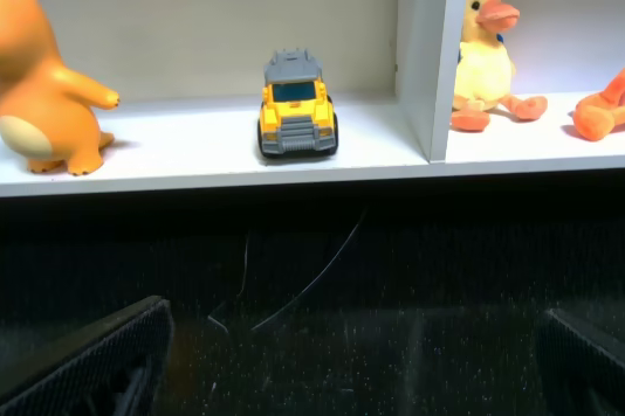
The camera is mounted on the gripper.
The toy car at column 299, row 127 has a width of 2.0 inches.
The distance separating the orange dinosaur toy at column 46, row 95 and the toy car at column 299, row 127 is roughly 7.0 inches.
